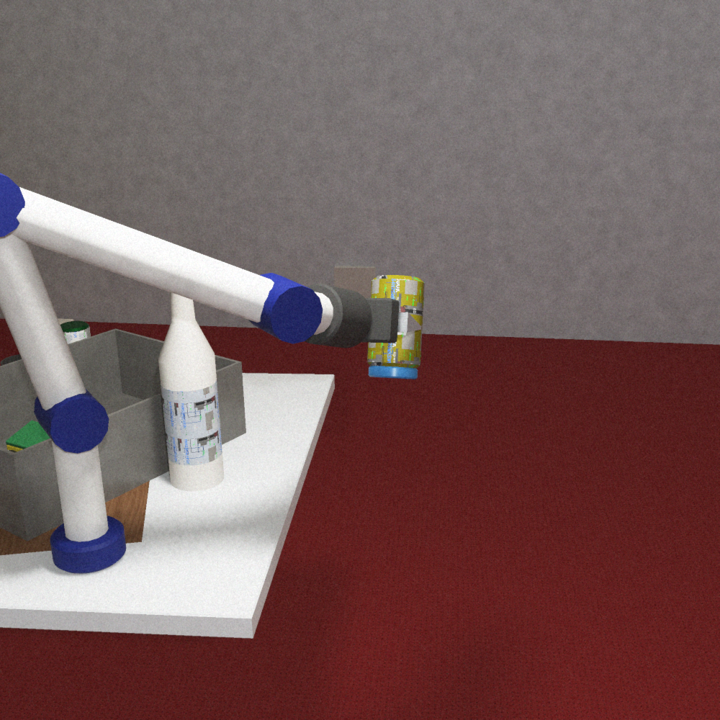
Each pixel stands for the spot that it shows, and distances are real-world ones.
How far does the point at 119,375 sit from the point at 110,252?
0.68 meters

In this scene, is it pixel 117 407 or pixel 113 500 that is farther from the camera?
pixel 117 407

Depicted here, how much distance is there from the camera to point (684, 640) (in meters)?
2.27

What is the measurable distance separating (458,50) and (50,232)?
3422mm

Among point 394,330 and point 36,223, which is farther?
point 394,330

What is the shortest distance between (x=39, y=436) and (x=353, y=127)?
3.21 metres

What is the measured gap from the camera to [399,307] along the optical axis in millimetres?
1260

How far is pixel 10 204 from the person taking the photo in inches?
36.88

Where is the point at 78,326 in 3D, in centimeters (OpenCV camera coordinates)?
(-47.7, -5.7, 156.9)

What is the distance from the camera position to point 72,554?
3.562 feet

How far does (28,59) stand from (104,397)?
3.38m

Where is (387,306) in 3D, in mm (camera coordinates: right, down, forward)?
(35, -67, 1156)

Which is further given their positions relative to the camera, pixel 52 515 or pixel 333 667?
pixel 333 667

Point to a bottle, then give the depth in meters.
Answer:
[190,402], 1.244 meters

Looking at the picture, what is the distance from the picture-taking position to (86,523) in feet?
3.59

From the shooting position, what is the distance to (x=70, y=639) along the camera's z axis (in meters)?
2.32

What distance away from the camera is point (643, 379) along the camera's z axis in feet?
12.80

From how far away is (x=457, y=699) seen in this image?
208.4cm
